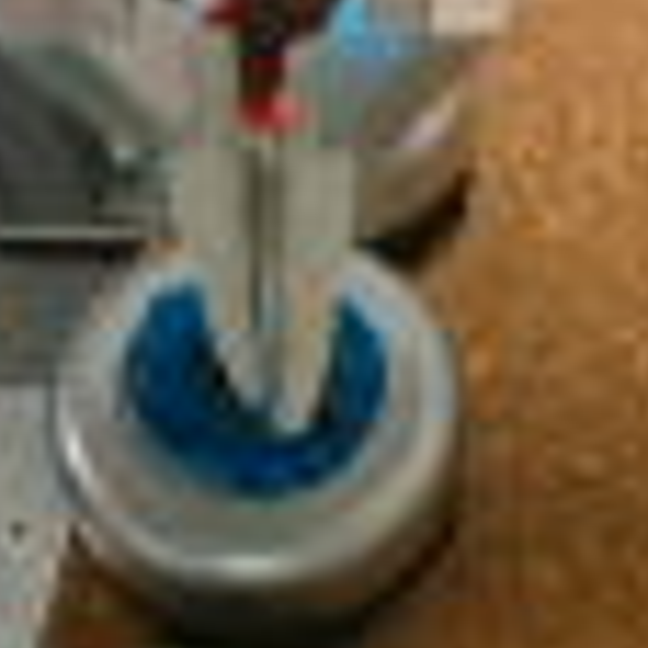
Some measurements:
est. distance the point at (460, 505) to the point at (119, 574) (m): 0.063
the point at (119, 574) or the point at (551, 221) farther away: point at (551, 221)
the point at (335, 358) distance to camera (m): 0.183
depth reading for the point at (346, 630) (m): 0.203
